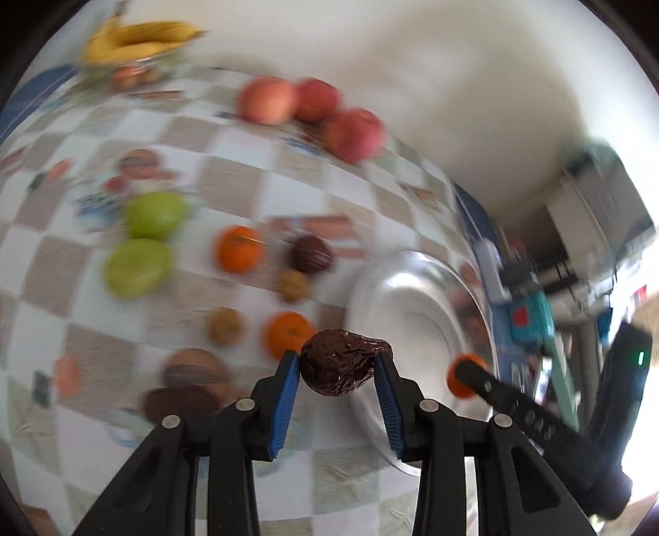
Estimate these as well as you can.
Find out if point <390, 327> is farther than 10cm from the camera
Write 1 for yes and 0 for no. 1
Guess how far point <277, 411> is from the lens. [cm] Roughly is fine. 7
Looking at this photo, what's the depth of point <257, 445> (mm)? 62
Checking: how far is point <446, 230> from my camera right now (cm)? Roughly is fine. 36
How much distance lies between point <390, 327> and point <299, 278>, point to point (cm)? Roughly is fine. 10
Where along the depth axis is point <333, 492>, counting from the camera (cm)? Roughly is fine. 15
